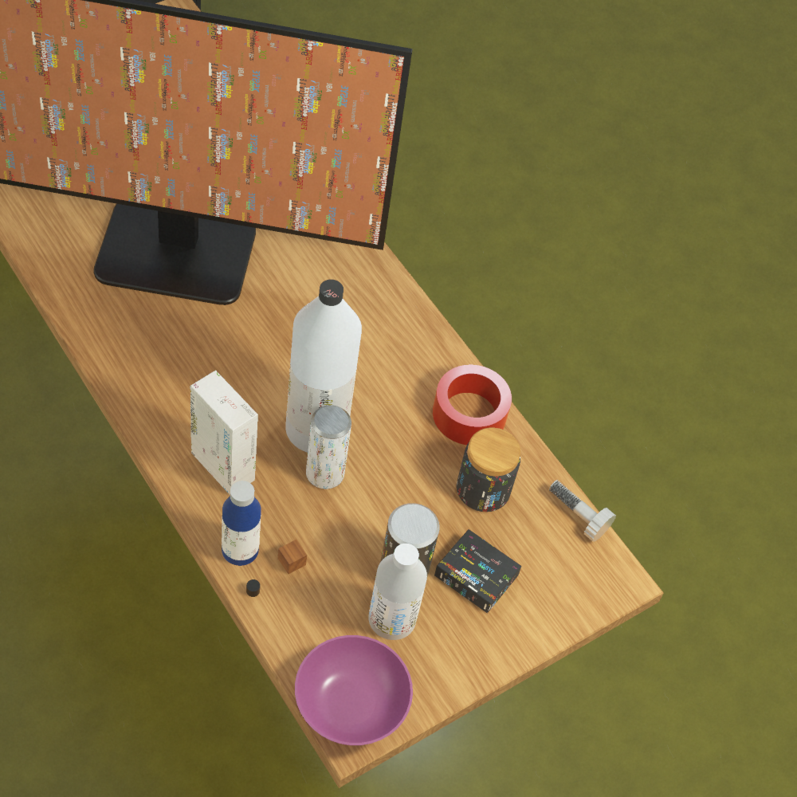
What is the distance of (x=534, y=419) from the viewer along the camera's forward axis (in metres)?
3.121

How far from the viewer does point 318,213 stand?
7.114 ft

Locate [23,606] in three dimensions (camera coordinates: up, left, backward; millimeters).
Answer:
(-379, 684, -2766)

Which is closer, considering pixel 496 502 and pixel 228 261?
pixel 496 502

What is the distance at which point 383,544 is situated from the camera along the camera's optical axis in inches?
77.44

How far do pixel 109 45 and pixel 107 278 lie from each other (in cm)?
39.6

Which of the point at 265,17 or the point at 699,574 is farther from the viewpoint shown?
the point at 265,17

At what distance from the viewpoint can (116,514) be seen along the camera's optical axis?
289.4cm

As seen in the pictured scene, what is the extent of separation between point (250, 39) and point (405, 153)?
1.612m

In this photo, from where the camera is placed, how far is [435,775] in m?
2.663

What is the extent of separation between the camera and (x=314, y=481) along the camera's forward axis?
6.780 feet

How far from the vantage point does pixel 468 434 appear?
2122mm

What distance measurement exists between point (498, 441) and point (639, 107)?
74.17 inches

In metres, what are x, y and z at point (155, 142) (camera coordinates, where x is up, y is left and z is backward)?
(0.354, 0.336, -2.096)

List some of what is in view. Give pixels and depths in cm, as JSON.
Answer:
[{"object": "cube", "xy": [292, 556], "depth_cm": 198.2}, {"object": "cap", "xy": [253, 588], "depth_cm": 196.3}]

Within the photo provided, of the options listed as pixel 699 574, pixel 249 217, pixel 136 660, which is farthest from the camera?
pixel 699 574

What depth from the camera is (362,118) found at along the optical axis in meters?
2.005

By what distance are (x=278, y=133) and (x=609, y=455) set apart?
1288mm
